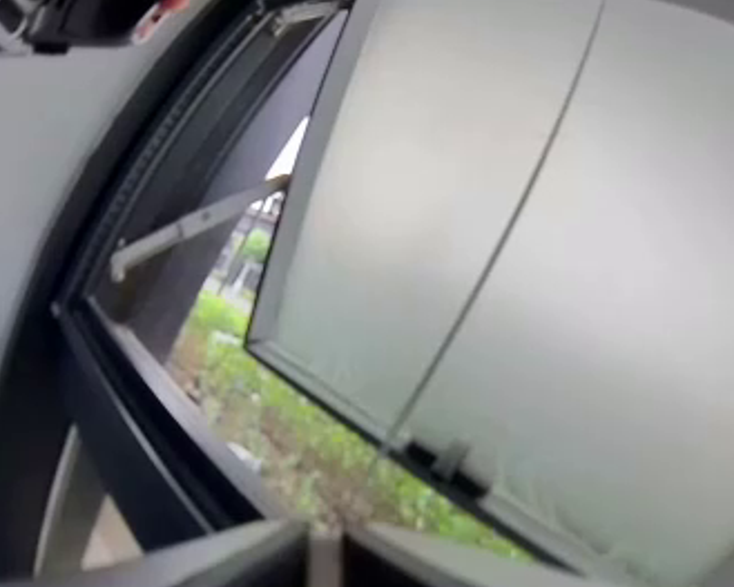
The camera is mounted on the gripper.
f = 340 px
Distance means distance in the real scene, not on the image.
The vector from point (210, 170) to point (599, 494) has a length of 25.7 in.
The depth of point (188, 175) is 16.6 in.
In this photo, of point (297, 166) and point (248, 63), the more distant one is point (297, 166).
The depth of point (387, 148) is 19.6 in.
